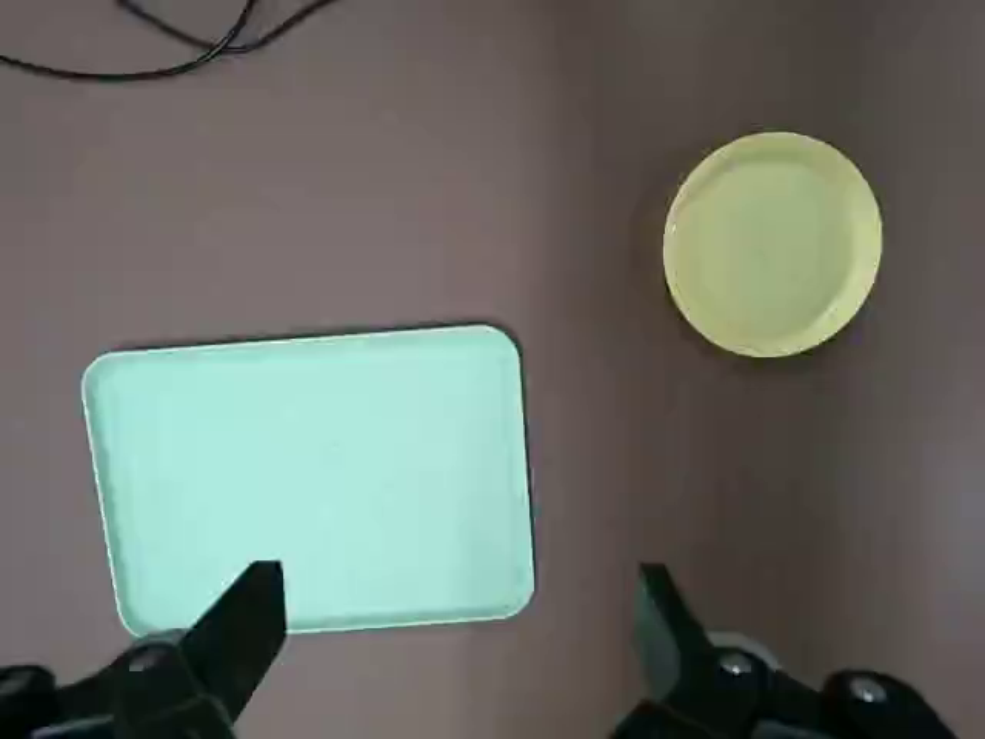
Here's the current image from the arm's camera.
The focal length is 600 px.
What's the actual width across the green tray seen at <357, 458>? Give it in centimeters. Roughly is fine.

27 cm.

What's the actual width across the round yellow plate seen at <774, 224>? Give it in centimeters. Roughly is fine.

19 cm.

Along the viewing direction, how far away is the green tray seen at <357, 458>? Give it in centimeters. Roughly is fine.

53 cm.

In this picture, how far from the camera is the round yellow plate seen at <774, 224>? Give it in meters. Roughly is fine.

0.51 m.

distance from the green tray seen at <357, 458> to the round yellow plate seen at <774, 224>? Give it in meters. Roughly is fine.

0.42 m.

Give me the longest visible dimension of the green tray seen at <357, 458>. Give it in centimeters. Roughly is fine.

39 cm.

